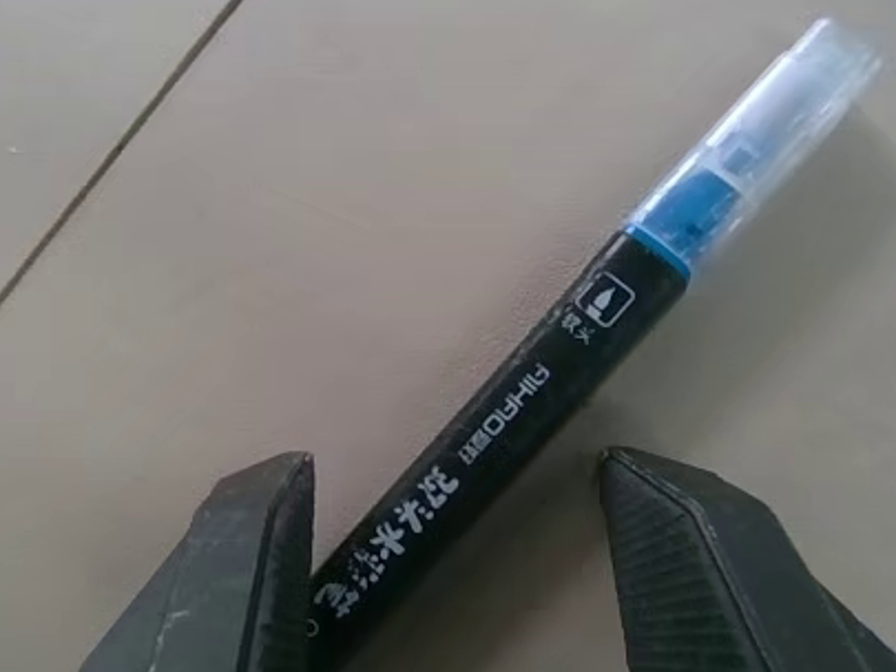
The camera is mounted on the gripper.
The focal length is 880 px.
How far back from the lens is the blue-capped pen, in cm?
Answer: It's roughly 9 cm from the lens.
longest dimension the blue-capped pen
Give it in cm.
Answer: Roughly 9 cm at its longest.
